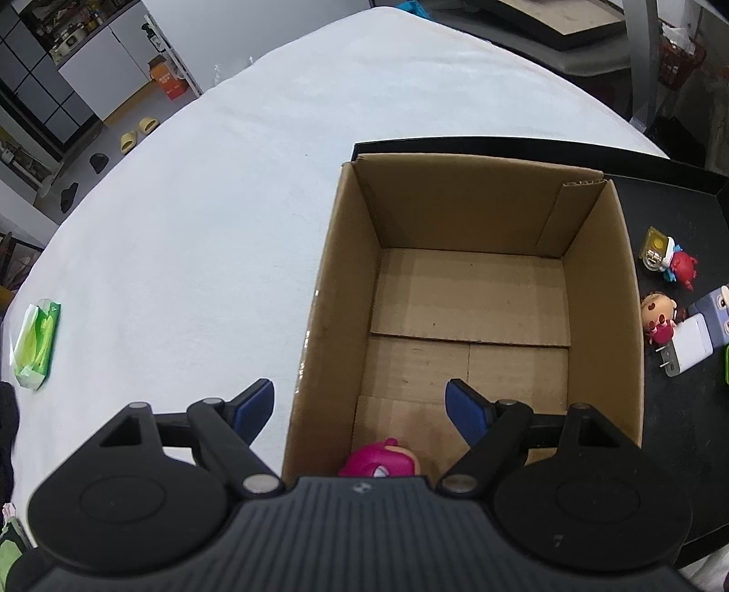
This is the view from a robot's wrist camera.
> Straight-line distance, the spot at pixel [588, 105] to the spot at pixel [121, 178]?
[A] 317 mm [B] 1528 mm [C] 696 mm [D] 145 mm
[C] 696 mm
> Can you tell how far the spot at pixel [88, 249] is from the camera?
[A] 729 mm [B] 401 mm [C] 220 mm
[B] 401 mm
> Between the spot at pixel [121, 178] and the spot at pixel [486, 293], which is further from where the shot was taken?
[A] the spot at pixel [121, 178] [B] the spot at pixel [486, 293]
[A] the spot at pixel [121, 178]
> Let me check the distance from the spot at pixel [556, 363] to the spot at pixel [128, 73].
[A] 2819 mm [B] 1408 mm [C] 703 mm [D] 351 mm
[A] 2819 mm
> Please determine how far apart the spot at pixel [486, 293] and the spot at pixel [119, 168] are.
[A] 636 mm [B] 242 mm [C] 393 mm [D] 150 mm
[A] 636 mm
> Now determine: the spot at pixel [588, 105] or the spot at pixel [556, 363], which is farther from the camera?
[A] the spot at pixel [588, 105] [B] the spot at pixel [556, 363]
[A] the spot at pixel [588, 105]
